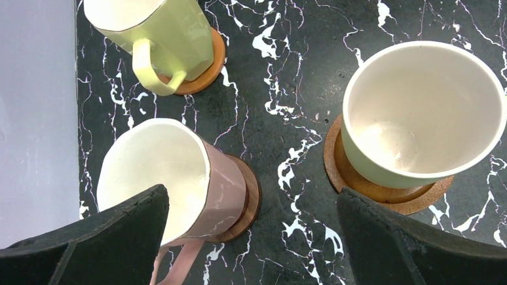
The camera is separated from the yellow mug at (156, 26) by 22 cm.
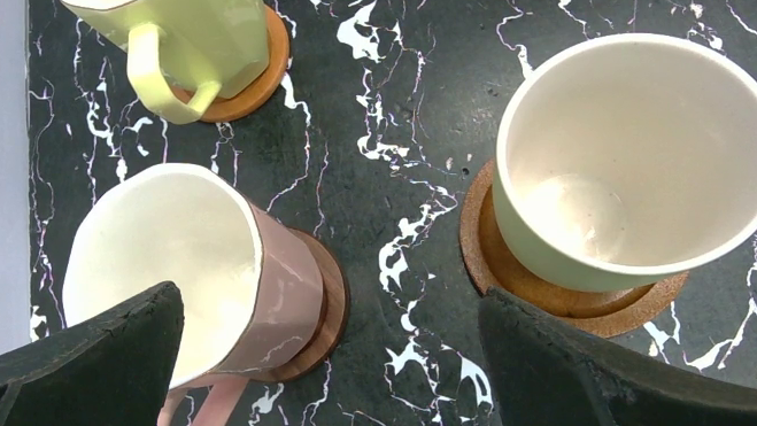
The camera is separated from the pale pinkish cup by 21 cm.
